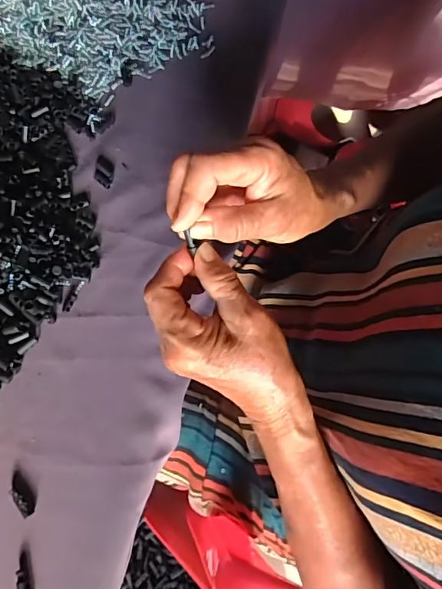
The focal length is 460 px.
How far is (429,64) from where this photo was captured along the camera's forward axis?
669 mm

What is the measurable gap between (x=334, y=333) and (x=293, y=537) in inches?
5.57

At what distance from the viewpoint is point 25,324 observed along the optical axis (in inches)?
14.97

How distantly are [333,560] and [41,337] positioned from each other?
0.858ft

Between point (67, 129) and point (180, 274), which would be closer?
point (180, 274)

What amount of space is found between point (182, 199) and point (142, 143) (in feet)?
0.64

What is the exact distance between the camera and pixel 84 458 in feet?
1.22

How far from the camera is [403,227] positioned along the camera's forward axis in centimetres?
31.8

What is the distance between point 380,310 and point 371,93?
1.822ft

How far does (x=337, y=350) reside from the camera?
36.3 cm

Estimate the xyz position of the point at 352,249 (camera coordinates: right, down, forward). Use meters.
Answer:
(0.127, -0.051, 0.486)

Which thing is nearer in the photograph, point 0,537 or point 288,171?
point 288,171

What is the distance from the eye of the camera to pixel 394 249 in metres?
0.32

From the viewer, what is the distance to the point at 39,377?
38.0 centimetres

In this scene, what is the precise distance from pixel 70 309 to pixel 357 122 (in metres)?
0.92

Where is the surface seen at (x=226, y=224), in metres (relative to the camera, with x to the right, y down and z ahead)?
(0.001, -0.046, 0.283)

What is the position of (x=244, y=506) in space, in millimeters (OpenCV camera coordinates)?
(16, 197, 480)

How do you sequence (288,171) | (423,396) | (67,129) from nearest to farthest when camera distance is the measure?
(423,396) → (288,171) → (67,129)

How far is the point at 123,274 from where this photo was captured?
16.09 inches

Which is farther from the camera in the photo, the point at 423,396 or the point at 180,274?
the point at 180,274

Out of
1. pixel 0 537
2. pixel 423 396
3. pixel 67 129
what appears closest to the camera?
pixel 423 396

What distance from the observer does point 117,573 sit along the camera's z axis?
1.175 feet

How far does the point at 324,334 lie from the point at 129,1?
1.359 feet
